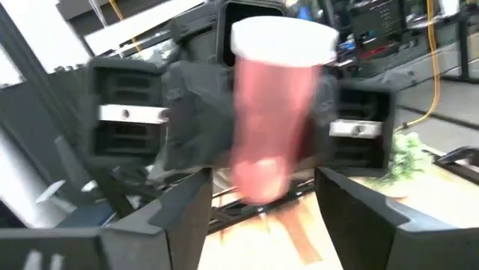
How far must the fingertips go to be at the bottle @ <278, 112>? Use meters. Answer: Around 0.033 meters, I'd say.
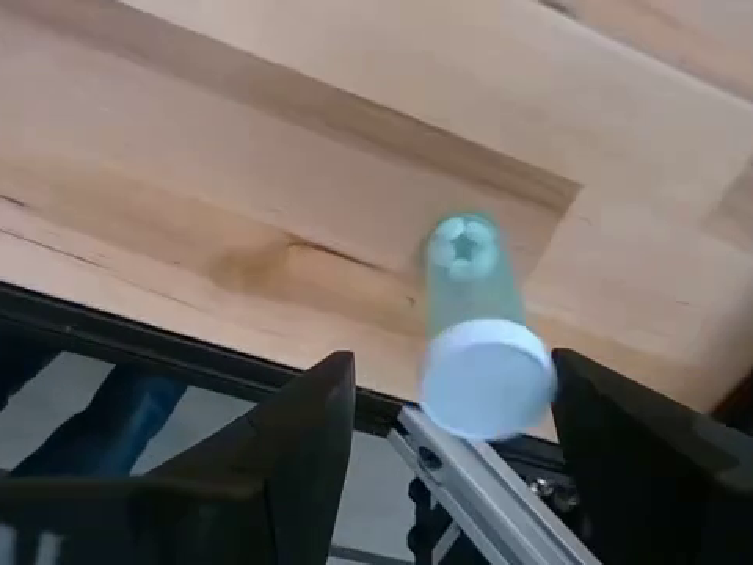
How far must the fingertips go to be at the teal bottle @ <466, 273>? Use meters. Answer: Around 0.028 meters, I'd say.
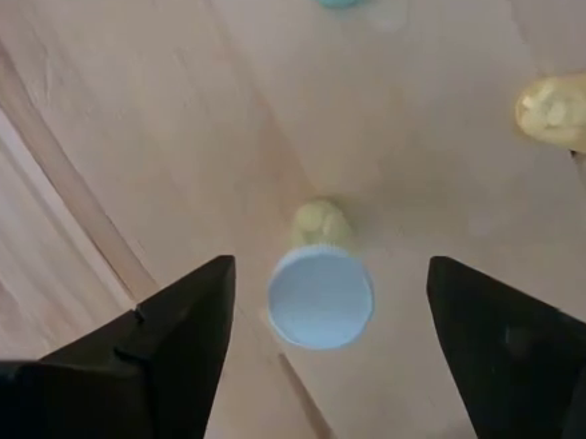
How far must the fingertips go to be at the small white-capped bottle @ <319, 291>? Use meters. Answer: Around 0.007 meters, I'd say.
